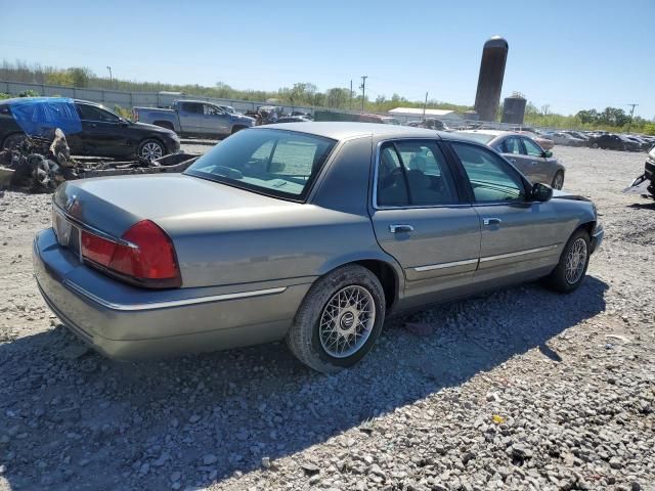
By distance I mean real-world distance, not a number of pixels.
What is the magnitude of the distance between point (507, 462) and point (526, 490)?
205mm

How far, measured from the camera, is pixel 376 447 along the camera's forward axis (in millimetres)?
2660

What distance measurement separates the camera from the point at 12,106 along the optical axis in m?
10.6

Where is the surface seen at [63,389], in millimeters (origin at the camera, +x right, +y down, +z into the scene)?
(-1532, 836, 2922)

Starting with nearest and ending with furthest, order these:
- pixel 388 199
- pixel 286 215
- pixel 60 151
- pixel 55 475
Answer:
pixel 55 475 < pixel 286 215 < pixel 388 199 < pixel 60 151

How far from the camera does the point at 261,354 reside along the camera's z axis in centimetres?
346

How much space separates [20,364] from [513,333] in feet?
11.9

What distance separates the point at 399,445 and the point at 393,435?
0.28 feet

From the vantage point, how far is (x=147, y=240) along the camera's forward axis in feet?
8.08

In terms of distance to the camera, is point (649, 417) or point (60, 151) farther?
point (60, 151)

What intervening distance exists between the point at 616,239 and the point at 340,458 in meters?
7.19

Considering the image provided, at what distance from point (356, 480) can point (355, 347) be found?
3.44ft

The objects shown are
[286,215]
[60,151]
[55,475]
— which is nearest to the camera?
[55,475]

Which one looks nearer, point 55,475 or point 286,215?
point 55,475

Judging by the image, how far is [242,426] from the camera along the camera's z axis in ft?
9.01

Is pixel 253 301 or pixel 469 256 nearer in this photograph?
pixel 253 301

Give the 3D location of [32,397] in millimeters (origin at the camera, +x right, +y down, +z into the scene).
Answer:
(-1660, 854, 2824)

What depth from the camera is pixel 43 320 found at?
12.2 ft

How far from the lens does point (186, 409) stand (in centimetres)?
284

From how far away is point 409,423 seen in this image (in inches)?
114

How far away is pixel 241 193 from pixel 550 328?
2.97m

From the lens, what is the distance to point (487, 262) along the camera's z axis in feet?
13.3

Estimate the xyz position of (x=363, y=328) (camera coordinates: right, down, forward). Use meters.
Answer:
(0.25, 0.56, 3.39)
